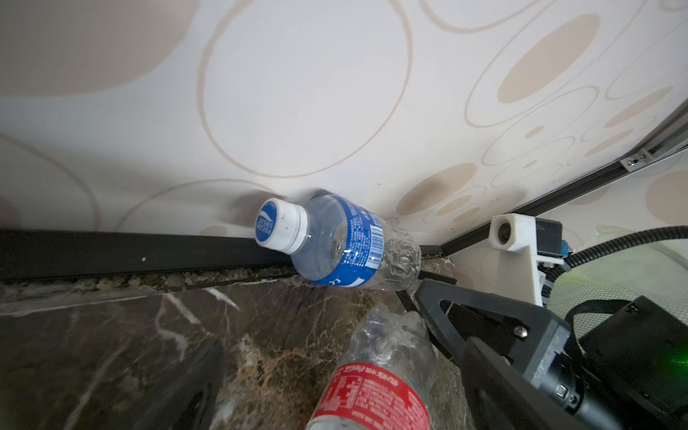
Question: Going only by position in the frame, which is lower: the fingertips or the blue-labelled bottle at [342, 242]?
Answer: the fingertips

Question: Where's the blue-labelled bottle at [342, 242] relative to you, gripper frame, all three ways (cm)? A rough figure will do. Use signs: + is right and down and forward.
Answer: (0, 0, 7)

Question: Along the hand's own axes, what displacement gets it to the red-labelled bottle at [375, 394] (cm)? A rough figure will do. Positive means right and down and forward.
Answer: (2, 4, 1)

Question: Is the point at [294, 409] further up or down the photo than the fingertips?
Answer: down

